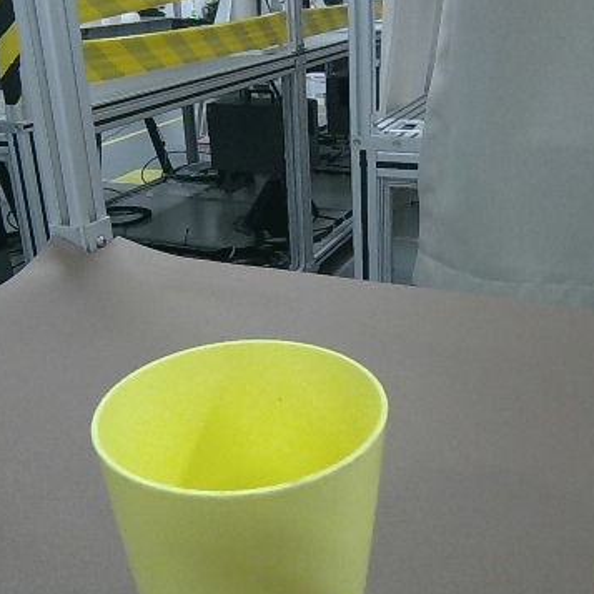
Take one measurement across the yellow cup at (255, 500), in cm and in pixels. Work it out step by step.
Real size ≈ 6.7 cm
Endpoints: (110, 500), (375, 500)
Size in the image = 375 − 110 = 265 px
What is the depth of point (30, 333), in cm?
48.0
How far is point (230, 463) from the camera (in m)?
0.24
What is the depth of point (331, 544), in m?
0.19
